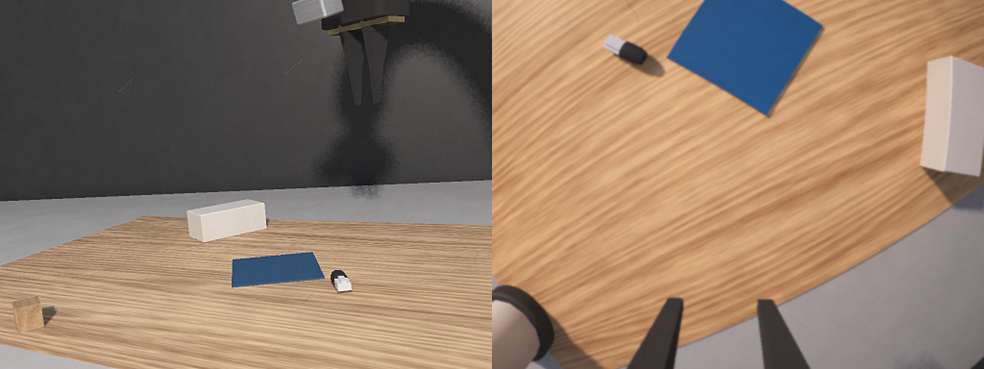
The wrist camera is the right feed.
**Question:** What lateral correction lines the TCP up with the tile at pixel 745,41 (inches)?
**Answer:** From here, 0.7in to the right.

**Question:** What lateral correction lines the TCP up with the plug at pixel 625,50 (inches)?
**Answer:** From here, 2.8in to the left.

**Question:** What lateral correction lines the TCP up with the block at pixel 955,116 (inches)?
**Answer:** From here, 7.1in to the right.

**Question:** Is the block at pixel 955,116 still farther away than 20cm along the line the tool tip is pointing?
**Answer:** No.

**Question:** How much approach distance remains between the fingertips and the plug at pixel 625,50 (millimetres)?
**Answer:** 145mm forward.

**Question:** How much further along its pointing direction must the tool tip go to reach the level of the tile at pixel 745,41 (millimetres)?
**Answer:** 157mm from the fingertips.

